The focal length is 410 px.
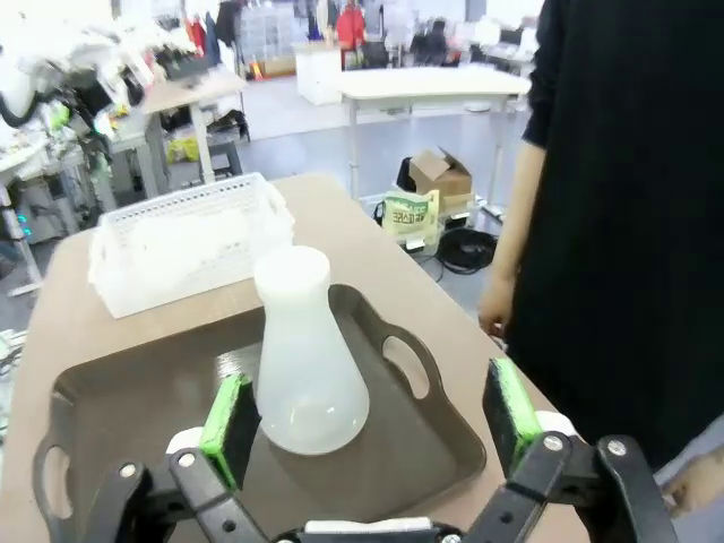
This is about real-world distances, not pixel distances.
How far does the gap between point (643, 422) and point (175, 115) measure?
15.145 feet

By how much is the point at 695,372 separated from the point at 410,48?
22.052 feet

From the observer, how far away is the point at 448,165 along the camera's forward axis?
84.34 inches

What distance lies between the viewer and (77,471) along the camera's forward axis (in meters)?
0.31

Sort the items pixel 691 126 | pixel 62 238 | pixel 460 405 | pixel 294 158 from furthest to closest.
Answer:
1. pixel 294 158
2. pixel 62 238
3. pixel 460 405
4. pixel 691 126

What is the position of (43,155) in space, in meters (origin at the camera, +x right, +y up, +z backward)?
(-1.819, 0.725, -1.747)

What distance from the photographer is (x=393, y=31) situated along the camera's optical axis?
565.5 centimetres

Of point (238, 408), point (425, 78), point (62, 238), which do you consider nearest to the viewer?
point (238, 408)

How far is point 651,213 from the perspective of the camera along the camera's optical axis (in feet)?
0.96

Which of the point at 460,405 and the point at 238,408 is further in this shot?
the point at 460,405

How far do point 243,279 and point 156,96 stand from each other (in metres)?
2.13

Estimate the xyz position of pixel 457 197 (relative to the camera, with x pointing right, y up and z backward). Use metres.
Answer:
(0.505, 0.455, -2.120)

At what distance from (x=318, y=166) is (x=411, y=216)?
1.56m

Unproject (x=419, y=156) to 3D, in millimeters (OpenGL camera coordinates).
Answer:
(324, 726, -2277)

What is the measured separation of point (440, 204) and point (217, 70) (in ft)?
6.61

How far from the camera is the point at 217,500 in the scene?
0.247ft

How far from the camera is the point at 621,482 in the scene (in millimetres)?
70

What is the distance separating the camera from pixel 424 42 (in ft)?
18.82

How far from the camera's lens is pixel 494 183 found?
102.31 inches

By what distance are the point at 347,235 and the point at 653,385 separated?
1.557ft

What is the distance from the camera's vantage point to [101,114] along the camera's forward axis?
46.2 centimetres

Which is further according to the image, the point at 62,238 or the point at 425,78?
the point at 62,238

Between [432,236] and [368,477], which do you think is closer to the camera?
[368,477]
